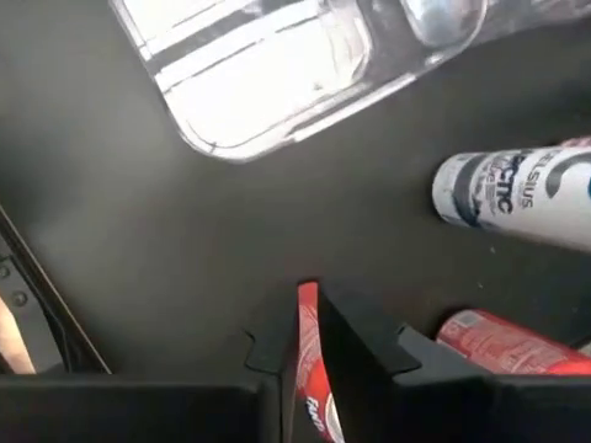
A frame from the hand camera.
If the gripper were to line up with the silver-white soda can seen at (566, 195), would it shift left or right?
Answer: Right, I think.
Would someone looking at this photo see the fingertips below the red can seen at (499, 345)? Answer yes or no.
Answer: No.
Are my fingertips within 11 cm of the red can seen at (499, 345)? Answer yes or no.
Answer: No.
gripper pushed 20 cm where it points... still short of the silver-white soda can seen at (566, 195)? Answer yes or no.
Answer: No.
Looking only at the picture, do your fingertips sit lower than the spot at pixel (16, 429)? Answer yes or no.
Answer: No.
